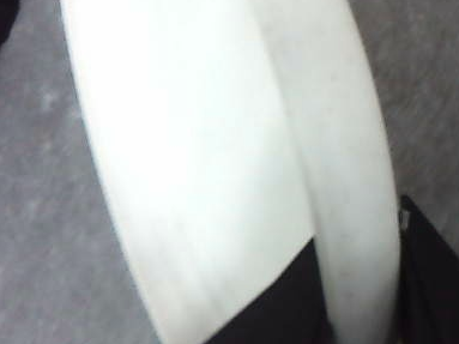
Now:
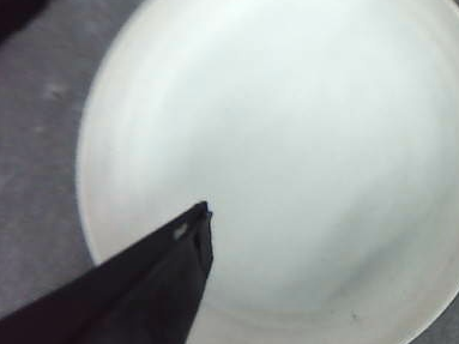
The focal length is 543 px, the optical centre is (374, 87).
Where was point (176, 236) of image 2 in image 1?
on the gripper
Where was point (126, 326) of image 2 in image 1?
on the gripper
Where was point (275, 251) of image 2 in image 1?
hidden
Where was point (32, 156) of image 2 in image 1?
[50, 176]
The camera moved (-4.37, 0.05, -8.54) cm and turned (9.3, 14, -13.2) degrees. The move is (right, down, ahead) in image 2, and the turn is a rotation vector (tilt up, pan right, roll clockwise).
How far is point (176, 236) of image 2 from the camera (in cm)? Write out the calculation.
In image 1: it moves with the camera, so can't triangulate
Depth by eye ≈ 10.6 cm
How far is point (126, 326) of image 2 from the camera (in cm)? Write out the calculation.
In image 1: it moves with the camera, so can't triangulate
Depth by eye ≈ 8.7 cm
